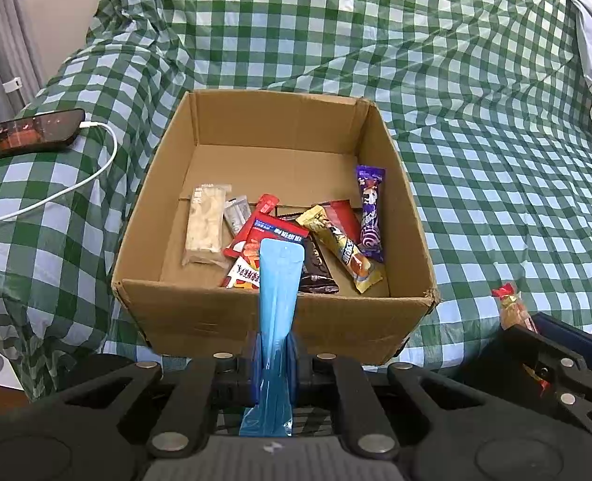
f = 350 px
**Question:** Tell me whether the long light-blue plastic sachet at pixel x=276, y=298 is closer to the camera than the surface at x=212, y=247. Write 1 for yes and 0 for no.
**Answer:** 1

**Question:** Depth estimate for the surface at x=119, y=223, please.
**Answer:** 16.9 inches

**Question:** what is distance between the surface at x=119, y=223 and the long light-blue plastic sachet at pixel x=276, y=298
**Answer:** 13.8 inches

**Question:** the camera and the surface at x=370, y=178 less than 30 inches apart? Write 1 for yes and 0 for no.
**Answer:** 1

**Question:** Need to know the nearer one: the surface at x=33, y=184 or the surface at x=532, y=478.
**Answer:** the surface at x=532, y=478

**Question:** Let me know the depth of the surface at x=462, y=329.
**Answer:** 15.8 inches

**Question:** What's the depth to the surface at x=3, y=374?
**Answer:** 26.1 inches

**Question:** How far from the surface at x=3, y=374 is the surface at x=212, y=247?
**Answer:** 33.3 inches

